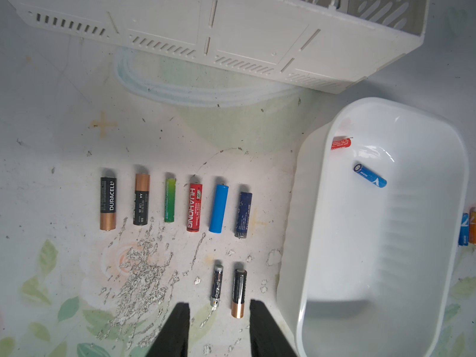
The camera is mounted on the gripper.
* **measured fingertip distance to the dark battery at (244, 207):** 13 cm.
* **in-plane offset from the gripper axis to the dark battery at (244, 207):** Right 3 cm, then down 3 cm.
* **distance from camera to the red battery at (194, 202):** 21 cm.
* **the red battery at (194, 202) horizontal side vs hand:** Left.
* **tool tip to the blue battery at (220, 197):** 12 cm.
